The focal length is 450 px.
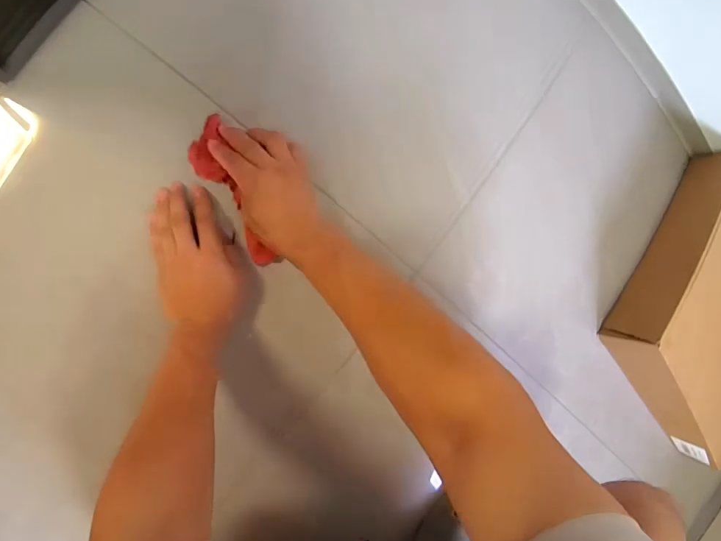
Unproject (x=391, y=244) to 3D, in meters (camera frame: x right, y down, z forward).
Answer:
(0.039, -0.032, 0.557)

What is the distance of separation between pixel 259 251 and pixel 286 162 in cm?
10.7

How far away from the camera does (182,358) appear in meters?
0.409

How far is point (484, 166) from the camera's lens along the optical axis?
57.8 cm

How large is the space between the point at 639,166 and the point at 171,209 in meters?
0.714

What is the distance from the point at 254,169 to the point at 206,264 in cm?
11.3

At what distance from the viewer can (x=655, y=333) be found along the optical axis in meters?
0.553

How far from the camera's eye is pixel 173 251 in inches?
17.94

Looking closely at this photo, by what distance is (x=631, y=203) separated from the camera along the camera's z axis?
25.56 inches

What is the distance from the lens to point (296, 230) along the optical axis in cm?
44.5

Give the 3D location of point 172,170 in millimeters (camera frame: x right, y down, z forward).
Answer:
(-215, -114, 480)

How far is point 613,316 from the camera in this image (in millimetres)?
638

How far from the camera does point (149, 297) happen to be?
469 millimetres

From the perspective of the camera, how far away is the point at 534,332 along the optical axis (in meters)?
0.619

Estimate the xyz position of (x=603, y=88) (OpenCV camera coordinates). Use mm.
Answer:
(397, -284, 608)

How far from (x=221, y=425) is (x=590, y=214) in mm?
602
